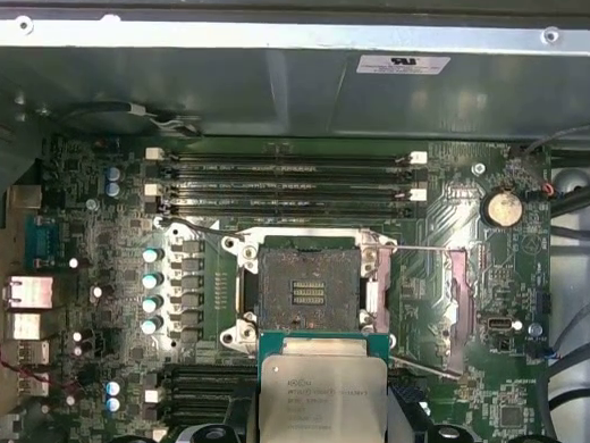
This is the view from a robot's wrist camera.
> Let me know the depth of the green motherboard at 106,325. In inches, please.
10.5 in
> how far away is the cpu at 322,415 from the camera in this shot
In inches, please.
6.0 in
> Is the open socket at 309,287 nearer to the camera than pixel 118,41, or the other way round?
pixel 118,41
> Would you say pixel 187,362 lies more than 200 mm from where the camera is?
yes
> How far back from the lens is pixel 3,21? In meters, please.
0.118 m
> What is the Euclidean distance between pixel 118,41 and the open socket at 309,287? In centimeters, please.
17.7 cm
